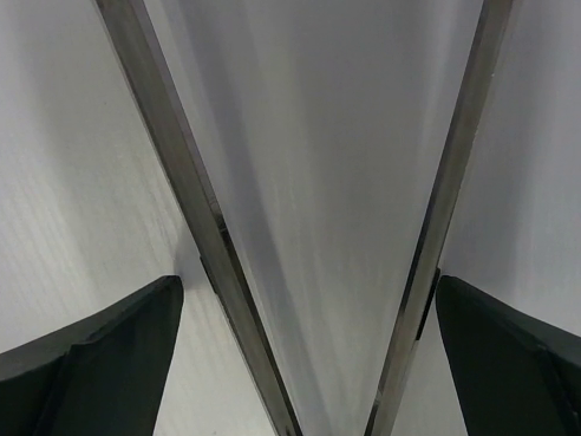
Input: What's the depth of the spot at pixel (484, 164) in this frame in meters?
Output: 0.134 metres.
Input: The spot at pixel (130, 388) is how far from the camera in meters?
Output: 0.111 metres.
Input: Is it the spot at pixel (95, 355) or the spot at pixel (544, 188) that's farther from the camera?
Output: The spot at pixel (544, 188).
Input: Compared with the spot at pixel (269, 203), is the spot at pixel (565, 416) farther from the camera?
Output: No.
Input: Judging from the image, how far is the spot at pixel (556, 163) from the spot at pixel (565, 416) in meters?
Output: 0.084 metres.
